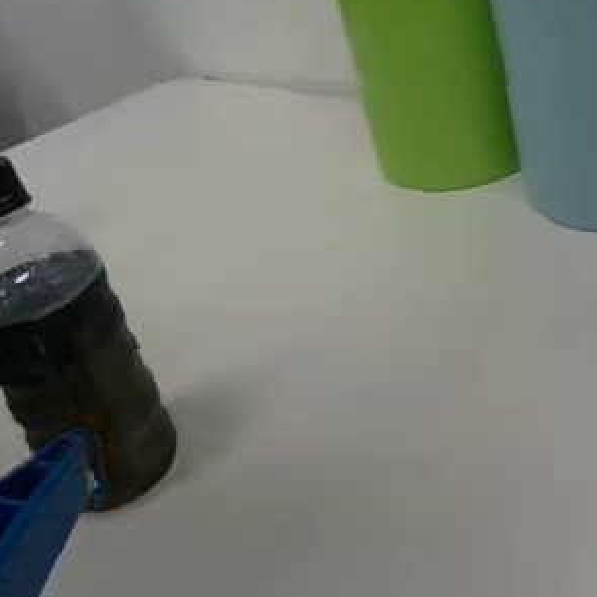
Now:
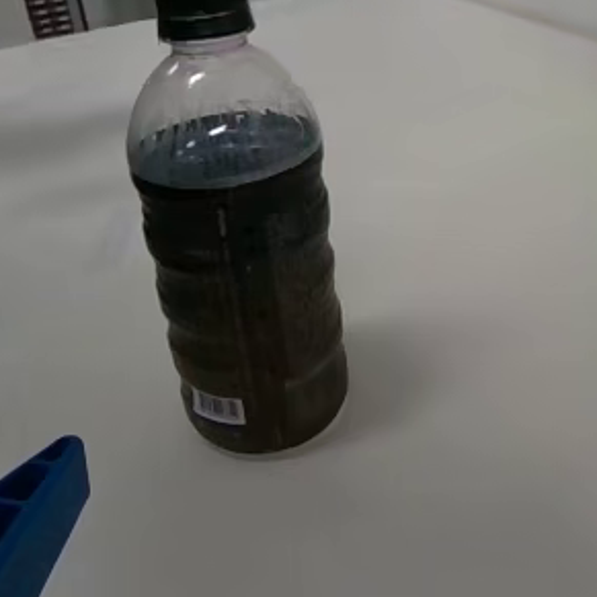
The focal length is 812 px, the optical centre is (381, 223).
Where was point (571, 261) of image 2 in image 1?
[343, 297]
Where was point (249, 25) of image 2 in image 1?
[26, 199]
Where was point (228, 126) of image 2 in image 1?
[27, 273]
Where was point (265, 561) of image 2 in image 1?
[133, 578]
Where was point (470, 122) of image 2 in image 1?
[261, 200]
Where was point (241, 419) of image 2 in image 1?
[95, 483]
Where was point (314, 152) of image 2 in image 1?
[98, 275]
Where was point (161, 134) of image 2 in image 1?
out of view
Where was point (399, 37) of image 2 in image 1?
[196, 136]
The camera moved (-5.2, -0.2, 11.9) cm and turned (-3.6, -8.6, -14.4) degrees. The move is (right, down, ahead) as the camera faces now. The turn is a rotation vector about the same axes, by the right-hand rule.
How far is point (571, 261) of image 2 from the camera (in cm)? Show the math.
In image 1: (343, 297)
Lens distortion: small
Without the rotation = (343, 297) rotated by (3.6, 8.6, 14.4) degrees = (453, 250)
Disparity in x = 453 - 571 = -118 px
Pixels from centre = 453 - 381 = 72 px
Depth = (focal length × move right - pixels from centre × move ahead) / disparity = (812 × (-5.2) - 72 × 11.9) / (-118) = (-4222.4 - 856.8) / (-118) = -5079.2 / (-118) = 43.0 cm
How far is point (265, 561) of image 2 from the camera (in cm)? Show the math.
In image 1: (133, 578)
Lens distortion: small
Without the rotation = (133, 578) rotated by (3.6, 8.6, 14.4) degrees = (196, 454)
Disparity in y = 454 - 561 = -107 px
Pixels from centre = 454 - 223 = 231 px
Depth = (focal length × move down - pixels from centre × move ahead) / disparity = (812 × (-0.2) - 231 × 11.9) / (-107) = (-162.4 - 2748.9) / (-107) = -2911.3 / (-107) = 27.2 cm
